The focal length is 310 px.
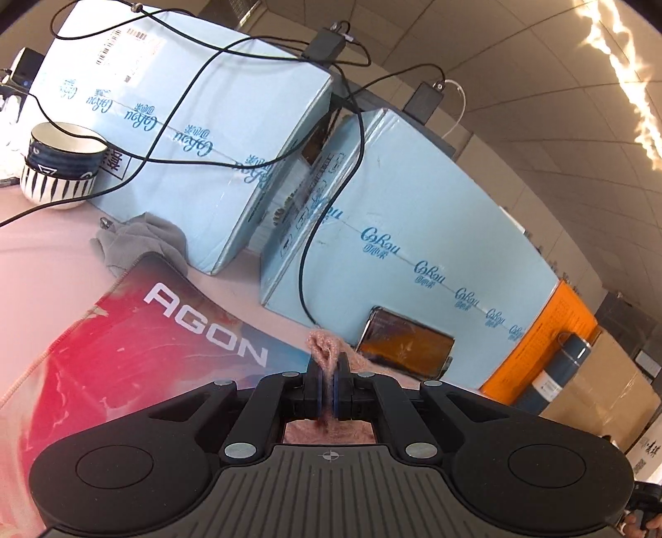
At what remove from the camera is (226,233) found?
34.2 centimetres

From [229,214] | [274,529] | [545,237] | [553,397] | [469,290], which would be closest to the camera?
[274,529]

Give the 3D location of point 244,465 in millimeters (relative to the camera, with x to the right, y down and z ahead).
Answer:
(-18, 38, 55)

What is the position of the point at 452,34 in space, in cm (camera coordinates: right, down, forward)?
(104.8, -219.0, 187.5)

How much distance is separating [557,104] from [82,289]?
309.1cm

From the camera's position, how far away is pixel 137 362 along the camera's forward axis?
18.5 centimetres

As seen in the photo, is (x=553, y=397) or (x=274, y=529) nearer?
(x=274, y=529)

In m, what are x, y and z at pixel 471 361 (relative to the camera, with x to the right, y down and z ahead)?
(0.253, 0.136, 0.507)

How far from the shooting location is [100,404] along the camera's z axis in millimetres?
136

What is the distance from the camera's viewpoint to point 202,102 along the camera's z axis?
286 millimetres

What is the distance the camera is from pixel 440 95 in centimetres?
36.4

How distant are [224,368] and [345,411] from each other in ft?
0.555

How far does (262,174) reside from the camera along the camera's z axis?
12.60 inches

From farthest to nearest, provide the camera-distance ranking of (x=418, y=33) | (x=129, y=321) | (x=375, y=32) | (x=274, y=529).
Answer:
(x=375, y=32)
(x=418, y=33)
(x=129, y=321)
(x=274, y=529)

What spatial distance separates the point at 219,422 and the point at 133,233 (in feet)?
0.954

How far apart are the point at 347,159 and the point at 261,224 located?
24.1 centimetres

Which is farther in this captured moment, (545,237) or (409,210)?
(545,237)

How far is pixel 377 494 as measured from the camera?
0.048m

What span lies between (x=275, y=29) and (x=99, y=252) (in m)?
4.445

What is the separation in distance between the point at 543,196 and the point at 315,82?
4.930 m

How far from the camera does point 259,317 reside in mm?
352

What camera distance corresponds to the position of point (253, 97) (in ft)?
0.947

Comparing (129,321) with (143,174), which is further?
(143,174)
